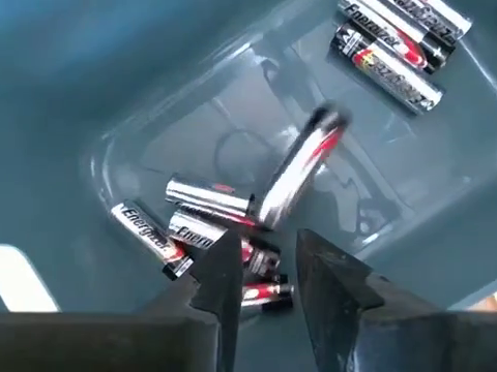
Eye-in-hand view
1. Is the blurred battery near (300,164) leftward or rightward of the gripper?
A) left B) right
B
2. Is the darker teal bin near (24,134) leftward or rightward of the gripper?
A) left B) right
A
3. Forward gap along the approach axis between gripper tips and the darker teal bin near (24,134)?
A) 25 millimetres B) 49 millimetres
A
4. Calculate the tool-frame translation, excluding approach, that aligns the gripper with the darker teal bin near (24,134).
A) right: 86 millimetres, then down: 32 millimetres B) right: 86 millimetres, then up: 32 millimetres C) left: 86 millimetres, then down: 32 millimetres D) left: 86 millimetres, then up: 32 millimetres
D
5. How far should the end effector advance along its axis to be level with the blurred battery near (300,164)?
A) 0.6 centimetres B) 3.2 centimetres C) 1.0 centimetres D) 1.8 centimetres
B
